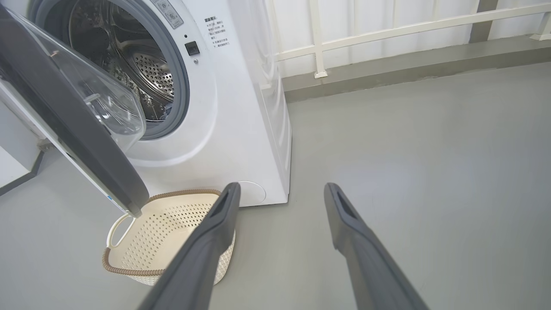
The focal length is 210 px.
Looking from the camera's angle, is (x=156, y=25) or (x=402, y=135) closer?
(x=156, y=25)

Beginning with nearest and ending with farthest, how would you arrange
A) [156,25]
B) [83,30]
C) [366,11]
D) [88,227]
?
1. [156,25]
2. [83,30]
3. [88,227]
4. [366,11]

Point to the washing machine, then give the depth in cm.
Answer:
(241,108), 42.3 cm

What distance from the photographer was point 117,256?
0.484m

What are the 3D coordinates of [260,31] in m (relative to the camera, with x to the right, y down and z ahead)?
(-0.033, -0.296, 0.503)

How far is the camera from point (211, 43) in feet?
1.155

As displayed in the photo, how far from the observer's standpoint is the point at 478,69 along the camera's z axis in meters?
0.967

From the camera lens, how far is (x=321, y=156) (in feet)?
2.462

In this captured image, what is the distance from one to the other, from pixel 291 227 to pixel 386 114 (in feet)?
2.097

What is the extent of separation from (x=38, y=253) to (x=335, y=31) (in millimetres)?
1534

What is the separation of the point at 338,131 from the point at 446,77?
0.664 meters

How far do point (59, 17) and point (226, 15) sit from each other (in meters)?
0.345

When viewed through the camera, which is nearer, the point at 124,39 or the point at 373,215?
the point at 373,215

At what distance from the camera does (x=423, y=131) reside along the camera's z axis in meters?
0.728

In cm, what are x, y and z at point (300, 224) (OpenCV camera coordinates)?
(6.7, 18.2, 55.2)

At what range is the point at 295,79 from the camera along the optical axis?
1193 mm

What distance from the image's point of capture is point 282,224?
0.564 metres

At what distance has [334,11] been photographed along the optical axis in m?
0.998
